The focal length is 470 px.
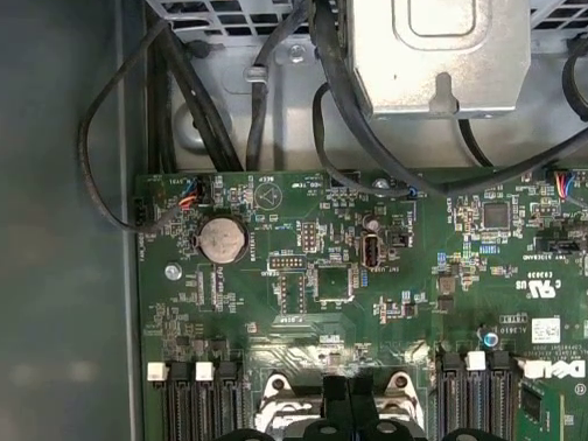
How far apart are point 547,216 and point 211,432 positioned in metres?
0.18

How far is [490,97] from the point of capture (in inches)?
4.79

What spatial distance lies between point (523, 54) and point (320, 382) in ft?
0.51

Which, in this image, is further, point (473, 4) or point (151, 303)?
point (151, 303)

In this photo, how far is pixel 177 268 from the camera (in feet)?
0.69

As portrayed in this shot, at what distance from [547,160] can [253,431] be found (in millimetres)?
160

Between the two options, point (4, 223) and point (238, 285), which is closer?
point (4, 223)

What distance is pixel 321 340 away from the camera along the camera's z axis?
21.0 cm

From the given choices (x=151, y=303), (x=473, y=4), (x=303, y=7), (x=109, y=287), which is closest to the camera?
(x=473, y=4)

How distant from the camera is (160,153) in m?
0.23

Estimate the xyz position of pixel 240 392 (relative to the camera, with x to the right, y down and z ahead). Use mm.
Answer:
(-24, 77, 210)

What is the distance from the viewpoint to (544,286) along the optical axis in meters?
0.20

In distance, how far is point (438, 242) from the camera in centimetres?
20.4

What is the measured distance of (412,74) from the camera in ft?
0.40

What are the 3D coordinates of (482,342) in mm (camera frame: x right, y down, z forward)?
(84, 54, 200)

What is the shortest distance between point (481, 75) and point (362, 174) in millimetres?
88

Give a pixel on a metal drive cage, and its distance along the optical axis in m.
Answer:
[438, 25], 0.122 m

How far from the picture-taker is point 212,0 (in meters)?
0.17
